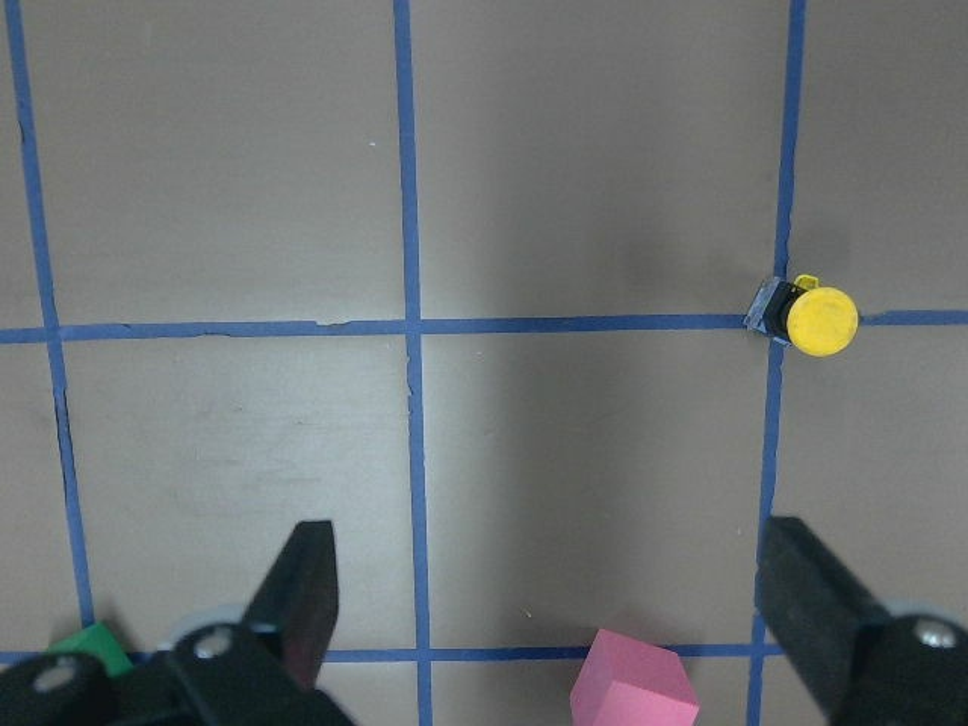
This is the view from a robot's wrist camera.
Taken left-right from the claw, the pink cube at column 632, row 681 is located 6.9 cm right.
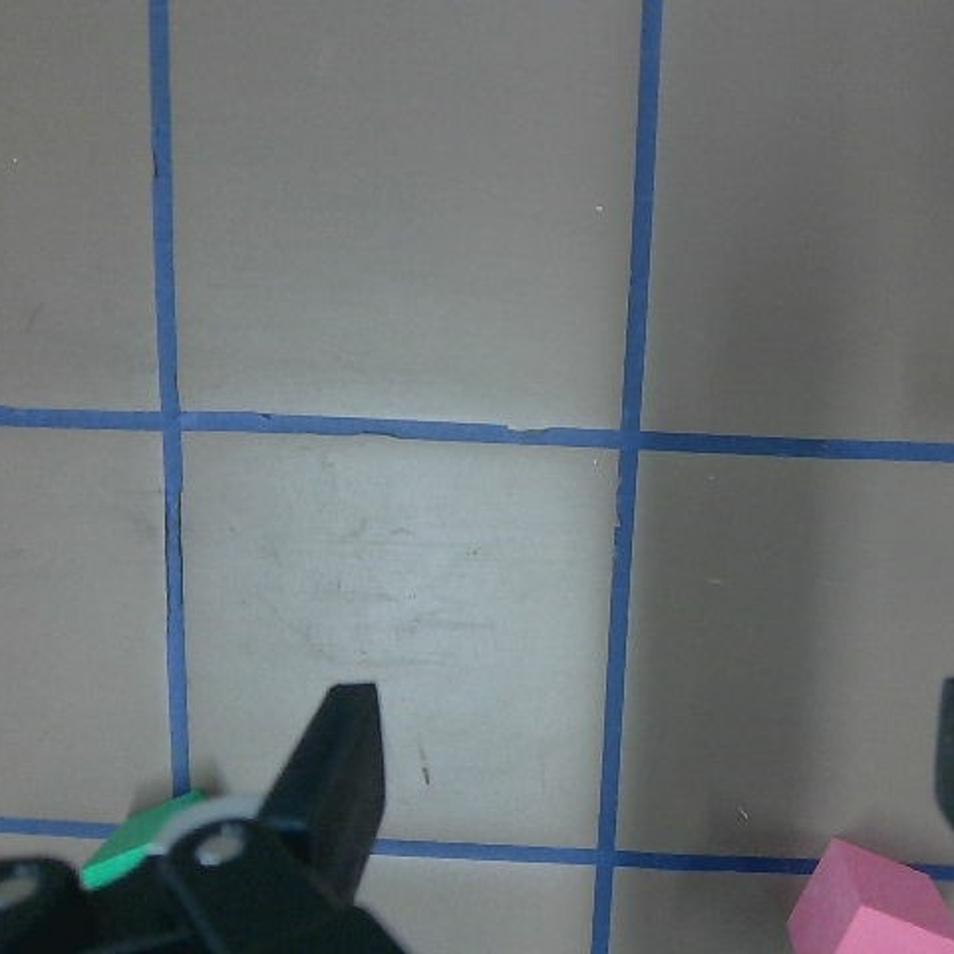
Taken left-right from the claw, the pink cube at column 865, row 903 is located 11.7 cm right.
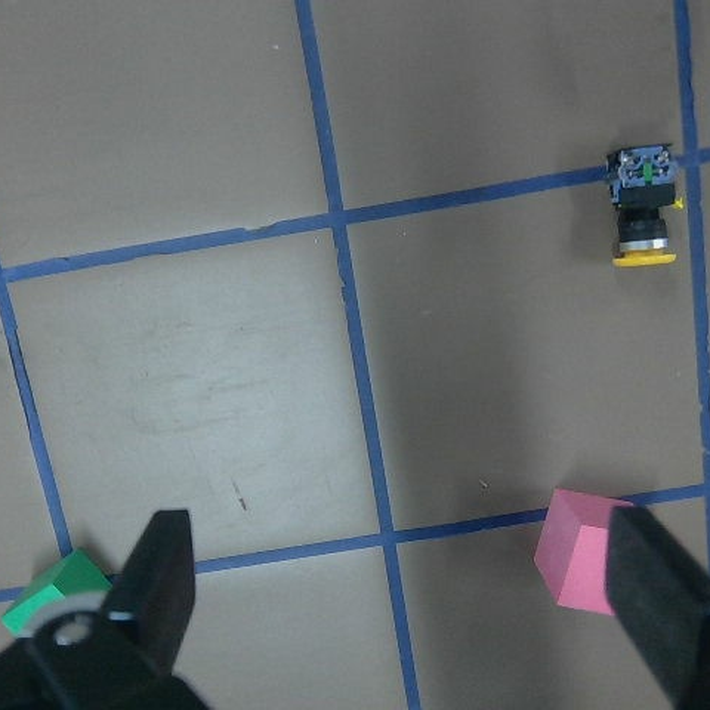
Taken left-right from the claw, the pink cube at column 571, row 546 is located 12.6 cm right.
